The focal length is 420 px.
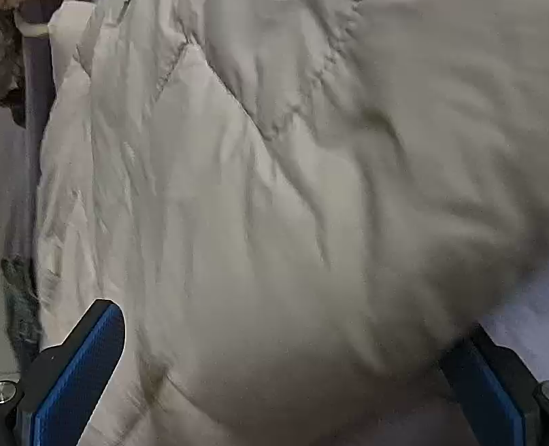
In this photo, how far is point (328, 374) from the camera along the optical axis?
0.089 meters

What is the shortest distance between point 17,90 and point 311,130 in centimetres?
60.5

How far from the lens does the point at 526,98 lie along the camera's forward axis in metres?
0.055

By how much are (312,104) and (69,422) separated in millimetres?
88

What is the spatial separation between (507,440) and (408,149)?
0.059 m

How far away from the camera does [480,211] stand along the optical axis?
0.207 feet

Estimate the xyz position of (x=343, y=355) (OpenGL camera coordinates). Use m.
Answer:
(0.014, -0.028, -0.085)

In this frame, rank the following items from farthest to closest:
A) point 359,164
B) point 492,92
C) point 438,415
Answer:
point 438,415 > point 359,164 > point 492,92

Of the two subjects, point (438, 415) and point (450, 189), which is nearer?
point (450, 189)

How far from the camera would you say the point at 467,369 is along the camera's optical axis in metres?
0.084

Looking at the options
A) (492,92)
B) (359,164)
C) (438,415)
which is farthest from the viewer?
(438,415)

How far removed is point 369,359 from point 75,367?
0.212 feet

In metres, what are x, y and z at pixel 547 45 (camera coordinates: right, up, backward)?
(0.043, 0.027, -0.051)

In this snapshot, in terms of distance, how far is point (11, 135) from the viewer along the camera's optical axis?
0.940m

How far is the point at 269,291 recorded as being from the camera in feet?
0.305

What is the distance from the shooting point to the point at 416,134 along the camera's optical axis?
2.75 inches

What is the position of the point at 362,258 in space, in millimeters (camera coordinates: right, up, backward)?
(16, -7, -78)

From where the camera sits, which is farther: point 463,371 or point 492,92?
point 463,371

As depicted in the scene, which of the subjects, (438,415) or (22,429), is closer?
(22,429)

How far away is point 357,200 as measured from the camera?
0.080 m

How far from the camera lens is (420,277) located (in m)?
0.072

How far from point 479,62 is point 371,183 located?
0.100 ft

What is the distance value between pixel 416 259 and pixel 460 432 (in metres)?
0.073
